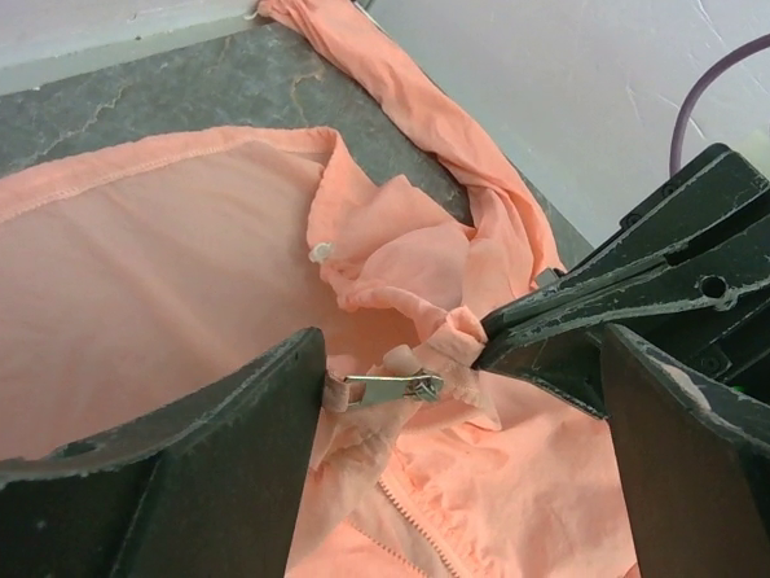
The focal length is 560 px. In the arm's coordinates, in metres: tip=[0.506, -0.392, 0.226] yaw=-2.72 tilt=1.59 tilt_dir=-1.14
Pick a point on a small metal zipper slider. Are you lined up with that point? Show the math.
Small metal zipper slider: at (419, 386)
Spot straight below the gripper: (438, 357)
Offset right in the image: about -0.003 m
Offset up in the image: about -0.010 m
Image right, in the arm's axes = (cos(yaw), sin(yaw)) = (cos(-2.72), sin(-2.72)) = (-0.912, -0.409)
Image up, in the arm's axes = (-sin(yaw), cos(yaw)) = (0.409, -0.912)
Move = offset right * image right + offset up * image up = -0.003 * (-0.912, -0.409) + (-0.010) * (0.409, -0.912) = (-0.001, 0.010) m
Target = tip + move = (0.506, -0.392) + (-0.001, 0.010) = (0.505, -0.382) m
Distance to move = sqrt((-0.001)^2 + 0.010^2) = 0.010 m
Lined up (within 0.02 m)? 0.010 < 0.02, so yes
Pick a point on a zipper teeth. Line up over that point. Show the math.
Zipper teeth: at (396, 503)
Spot straight below the gripper: (438, 357)
Offset right in the image: about 0.091 m (measured in the arm's xy plane; from this camera angle, the point appears left of the landing spot)
Offset up in the image: about 0.028 m (measured in the arm's xy plane; from this camera angle, the point appears below the landing spot)
Image right, in the arm's axes = (cos(yaw), sin(yaw)) = (cos(-2.72), sin(-2.72)) = (-0.912, -0.409)
Image up, in the arm's axes = (-sin(yaw), cos(yaw)) = (0.409, -0.912)
Move = offset right * image right + offset up * image up = 0.091 * (-0.912, -0.409) + 0.028 * (0.409, -0.912) = (-0.072, -0.063) m
Target = tip + move = (0.506, -0.392) + (-0.072, -0.063) = (0.434, -0.455) m
Distance to move = sqrt((-0.072)^2 + (-0.063)^2) = 0.096 m
Lined up before the move (within 0.02 m)? 0.096 >= 0.02, so no
